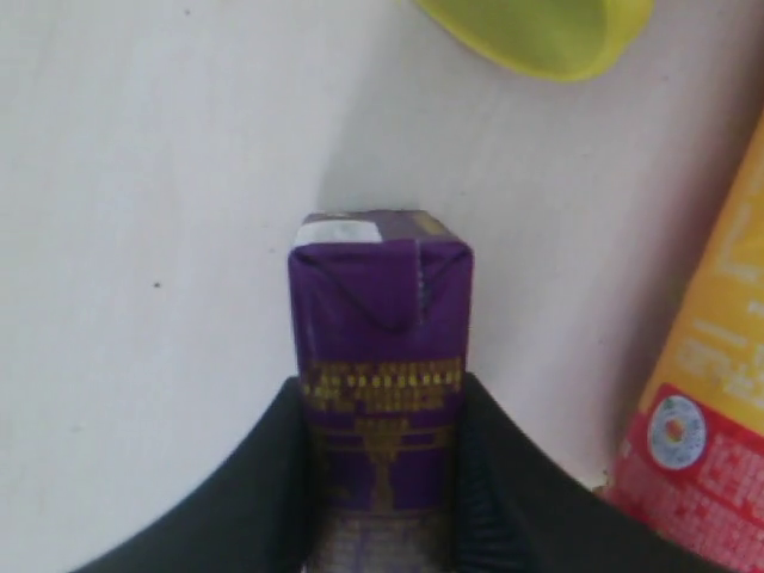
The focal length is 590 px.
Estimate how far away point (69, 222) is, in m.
0.136
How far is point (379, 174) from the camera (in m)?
0.144
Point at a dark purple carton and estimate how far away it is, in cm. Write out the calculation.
Position in the image: (382, 305)
Edge pixels: (302, 391), (462, 391)
Size in the image = 462 - 302 = 160 px
Actual size ~ 2.6 cm
Depth = focal length * actual size / size in the image = 590 * 2.6 / 160 = 9.6 cm
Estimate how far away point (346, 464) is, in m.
0.095
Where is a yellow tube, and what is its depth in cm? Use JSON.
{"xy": [706, 418], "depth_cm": 10.5}
